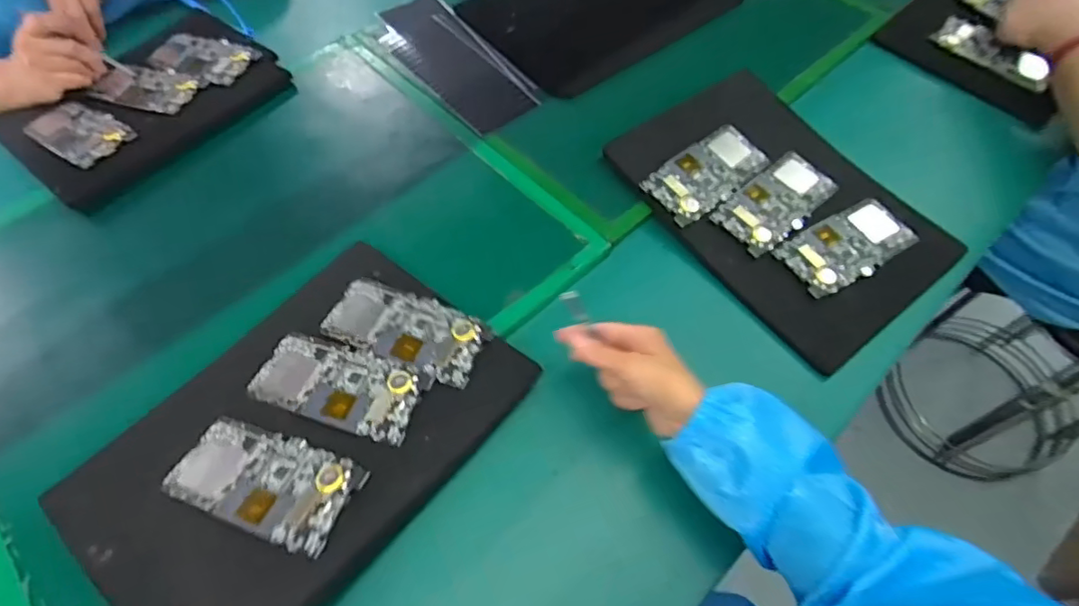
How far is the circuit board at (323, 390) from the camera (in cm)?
51.3
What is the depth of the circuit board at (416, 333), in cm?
55.1
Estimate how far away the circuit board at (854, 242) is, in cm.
62.6
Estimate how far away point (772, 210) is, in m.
0.646
